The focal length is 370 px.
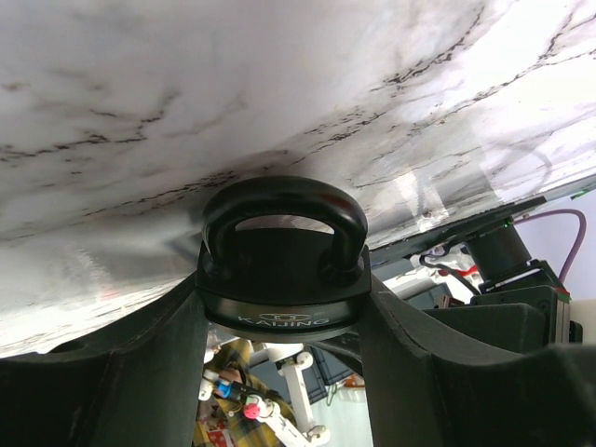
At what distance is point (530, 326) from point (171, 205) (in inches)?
5.59

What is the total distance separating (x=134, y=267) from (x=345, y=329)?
0.072 m

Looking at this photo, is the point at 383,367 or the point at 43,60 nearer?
the point at 43,60

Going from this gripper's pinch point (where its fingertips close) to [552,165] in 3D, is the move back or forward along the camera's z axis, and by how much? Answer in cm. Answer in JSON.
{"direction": "forward", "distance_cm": 10.7}

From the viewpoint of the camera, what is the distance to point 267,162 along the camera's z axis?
8.2cm

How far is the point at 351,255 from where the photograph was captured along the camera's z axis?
10.5cm

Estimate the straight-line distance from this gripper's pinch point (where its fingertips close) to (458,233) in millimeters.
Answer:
324

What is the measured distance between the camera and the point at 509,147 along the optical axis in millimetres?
157

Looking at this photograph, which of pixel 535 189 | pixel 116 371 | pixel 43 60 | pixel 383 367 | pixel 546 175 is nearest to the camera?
pixel 43 60

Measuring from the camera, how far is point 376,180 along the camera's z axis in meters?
0.126

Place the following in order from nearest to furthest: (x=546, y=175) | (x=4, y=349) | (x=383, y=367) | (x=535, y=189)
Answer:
1. (x=383, y=367)
2. (x=4, y=349)
3. (x=546, y=175)
4. (x=535, y=189)

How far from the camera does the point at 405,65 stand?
6.7cm

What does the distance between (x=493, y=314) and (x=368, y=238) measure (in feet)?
0.330

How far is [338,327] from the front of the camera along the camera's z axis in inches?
4.86

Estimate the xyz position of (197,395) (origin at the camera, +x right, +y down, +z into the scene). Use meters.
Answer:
(-0.032, 0.053, 0.114)

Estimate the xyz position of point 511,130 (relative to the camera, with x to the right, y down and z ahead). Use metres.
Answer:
(0.078, -0.036, 0.134)

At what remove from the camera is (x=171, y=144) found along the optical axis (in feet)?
0.203

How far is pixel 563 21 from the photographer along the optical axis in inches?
2.92

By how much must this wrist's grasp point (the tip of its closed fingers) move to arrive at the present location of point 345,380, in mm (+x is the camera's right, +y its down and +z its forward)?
(310, 1022, 2332)

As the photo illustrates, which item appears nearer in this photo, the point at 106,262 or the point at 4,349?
the point at 106,262

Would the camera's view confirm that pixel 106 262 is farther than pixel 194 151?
Yes

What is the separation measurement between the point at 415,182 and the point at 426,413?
10.5 cm

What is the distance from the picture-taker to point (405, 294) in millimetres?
2748

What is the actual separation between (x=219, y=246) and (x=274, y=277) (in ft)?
0.072

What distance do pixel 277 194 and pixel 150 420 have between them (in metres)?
0.057

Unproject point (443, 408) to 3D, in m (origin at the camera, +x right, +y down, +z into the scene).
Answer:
(0.022, 0.028, 0.056)

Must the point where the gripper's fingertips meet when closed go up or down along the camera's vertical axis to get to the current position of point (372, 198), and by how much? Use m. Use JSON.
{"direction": "up", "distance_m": 0.031}
